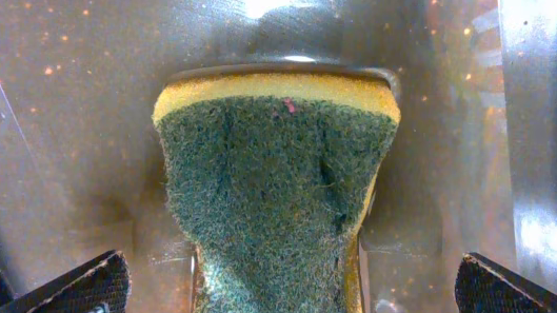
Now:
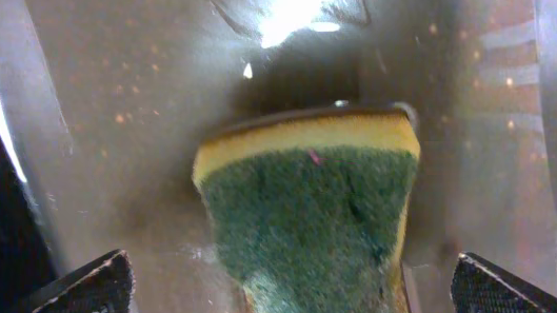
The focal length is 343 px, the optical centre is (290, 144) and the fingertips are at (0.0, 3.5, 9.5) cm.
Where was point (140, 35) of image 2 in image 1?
out of view
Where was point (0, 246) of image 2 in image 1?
out of view
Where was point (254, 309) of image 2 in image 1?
[204, 268]
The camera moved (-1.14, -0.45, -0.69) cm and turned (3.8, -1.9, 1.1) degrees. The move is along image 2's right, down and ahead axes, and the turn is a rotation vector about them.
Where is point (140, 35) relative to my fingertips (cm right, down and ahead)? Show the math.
Match in image 1: out of view, so can't triangulate
Estimated depth ≈ 9.4 cm
Right of the camera = (x - centre x) * depth / focal length = (140 - 290) * 9.4 / 343 = -4.1 cm
Down from the camera = (y - centre y) * depth / focal length = (35 - 144) * 9.4 / 343 = -3.0 cm
Offset = (right, down, depth) - fingertips = (-4.1, -3.0, 9.4) - (0.0, 3.5, 9.5) = (-4.1, -6.5, -0.1) cm
If I closed now, would that point be between the fingertips? no
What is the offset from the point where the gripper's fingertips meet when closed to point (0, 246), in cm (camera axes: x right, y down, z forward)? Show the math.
Match in image 1: out of view, so can't triangulate
Estimated depth ≈ 9.9 cm
Right of the camera ≈ -8.5 cm
Down from the camera ≈ 3.0 cm
Offset = (right, down, depth) - fingertips = (-8.5, 3.0, 9.9) - (0.0, 3.5, 9.5) = (-8.5, -0.5, 0.4) cm
If I closed now, would that point be between the fingertips? no
